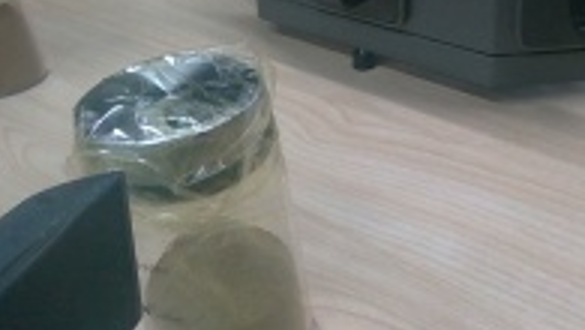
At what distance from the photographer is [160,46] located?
574mm

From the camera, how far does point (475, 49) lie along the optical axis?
0.407 metres

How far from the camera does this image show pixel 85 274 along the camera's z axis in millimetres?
84

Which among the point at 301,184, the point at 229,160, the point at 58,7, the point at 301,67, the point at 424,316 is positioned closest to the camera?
the point at 229,160

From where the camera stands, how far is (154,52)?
0.564m

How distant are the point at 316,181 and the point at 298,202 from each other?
0.022 meters

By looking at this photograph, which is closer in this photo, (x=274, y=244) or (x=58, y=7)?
(x=274, y=244)

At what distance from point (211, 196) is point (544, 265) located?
0.541ft

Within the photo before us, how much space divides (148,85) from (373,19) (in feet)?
0.866

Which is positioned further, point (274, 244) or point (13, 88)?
point (13, 88)

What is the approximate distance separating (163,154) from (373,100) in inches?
10.21

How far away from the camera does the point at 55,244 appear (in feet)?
0.257

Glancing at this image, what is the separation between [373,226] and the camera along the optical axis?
33.5 cm

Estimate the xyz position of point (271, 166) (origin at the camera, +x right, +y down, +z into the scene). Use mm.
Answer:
(-7, 0, 231)

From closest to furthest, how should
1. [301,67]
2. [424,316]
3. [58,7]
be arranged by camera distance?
[424,316]
[301,67]
[58,7]

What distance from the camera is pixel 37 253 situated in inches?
2.96

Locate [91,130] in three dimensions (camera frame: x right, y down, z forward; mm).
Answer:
(-62, -11, 216)

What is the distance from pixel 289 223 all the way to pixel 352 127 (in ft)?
0.584

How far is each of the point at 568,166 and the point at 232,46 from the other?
306mm

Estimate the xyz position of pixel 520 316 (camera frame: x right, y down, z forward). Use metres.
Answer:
(0.097, 0.065, 0.270)

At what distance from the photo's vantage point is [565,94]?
42.1cm

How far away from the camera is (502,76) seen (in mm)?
406

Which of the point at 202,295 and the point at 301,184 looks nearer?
the point at 202,295
